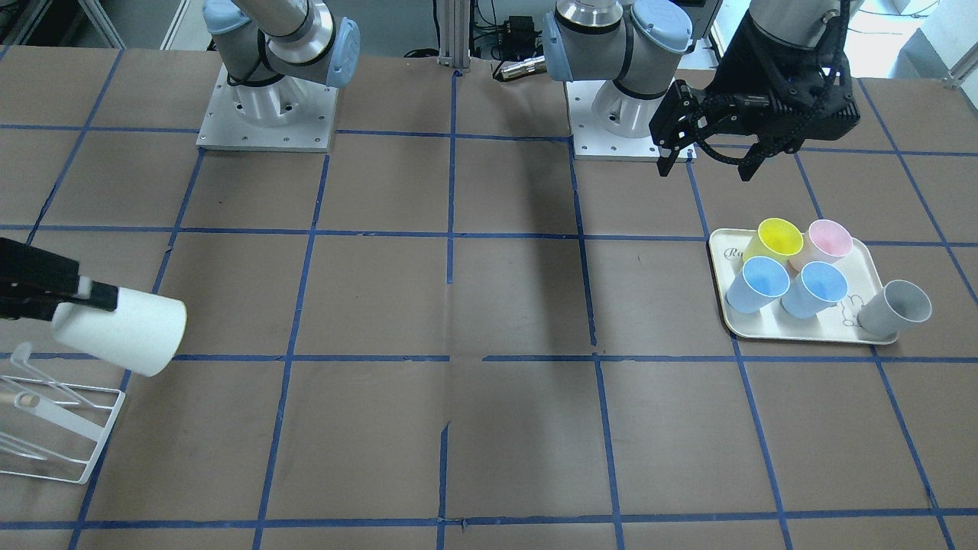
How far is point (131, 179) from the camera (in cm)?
99.5
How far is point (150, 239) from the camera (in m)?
0.939
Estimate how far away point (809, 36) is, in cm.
40.5
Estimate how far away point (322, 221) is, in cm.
97.5
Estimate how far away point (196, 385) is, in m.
0.809
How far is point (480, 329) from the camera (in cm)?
87.8
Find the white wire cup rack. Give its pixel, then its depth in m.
(20, 354), 0.656 m
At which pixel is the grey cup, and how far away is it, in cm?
(898, 303), 88.5 cm
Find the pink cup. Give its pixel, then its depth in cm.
(824, 241), 94.4 cm
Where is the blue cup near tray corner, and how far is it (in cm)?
(760, 279), 90.5 cm
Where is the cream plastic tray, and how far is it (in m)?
(728, 247), 0.981 m
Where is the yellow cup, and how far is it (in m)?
(776, 238), 0.937 m
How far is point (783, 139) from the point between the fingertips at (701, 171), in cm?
8.1
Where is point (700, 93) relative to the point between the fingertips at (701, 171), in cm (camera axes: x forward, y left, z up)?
-8.9, 3.7, 5.3
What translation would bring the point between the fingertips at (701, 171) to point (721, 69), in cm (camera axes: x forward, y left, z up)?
-10.9, 2.6, 6.7
